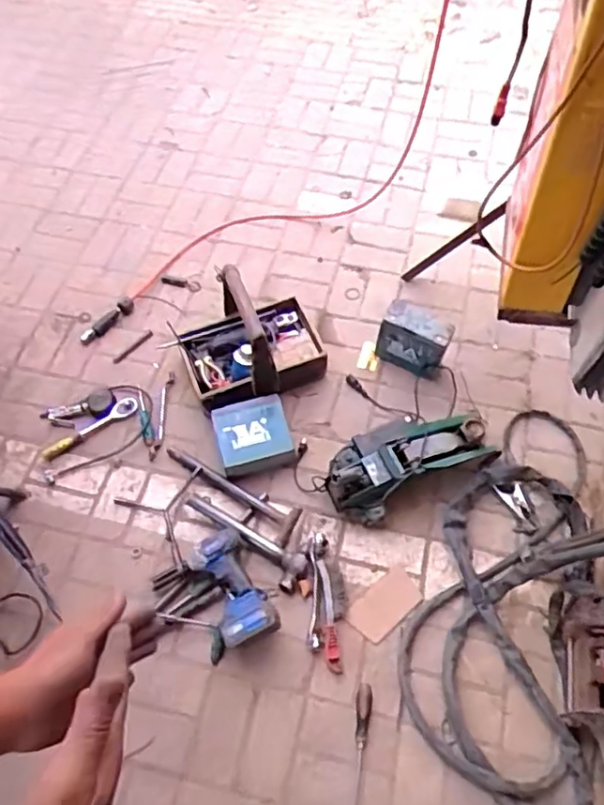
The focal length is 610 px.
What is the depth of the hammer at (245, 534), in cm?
138.3
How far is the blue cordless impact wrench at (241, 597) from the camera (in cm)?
130.0
